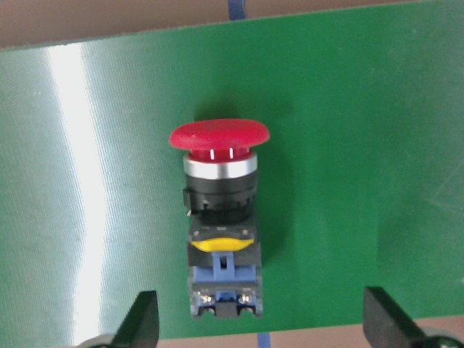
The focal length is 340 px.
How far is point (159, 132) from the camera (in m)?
0.15
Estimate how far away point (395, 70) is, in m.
0.14
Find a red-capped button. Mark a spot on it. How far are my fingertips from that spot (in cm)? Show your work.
Where the fingertips would meet: pixel (258, 295), depth: about 16.0 cm
Red-capped button: pixel (222, 139), depth: about 12.5 cm
Forward = object depth - fingertip depth = 12.5 - 16.0 = -3.5 cm
Right of the fingertips: about -1.6 cm
Down from the fingertips: about -7.0 cm
Distance = sqrt(forward^2 + right^2 + down^2) = sqrt((-3.5)^2 + (-1.6)^2 + (-7.0)^2) = 8.0 cm
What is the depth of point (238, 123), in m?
0.13
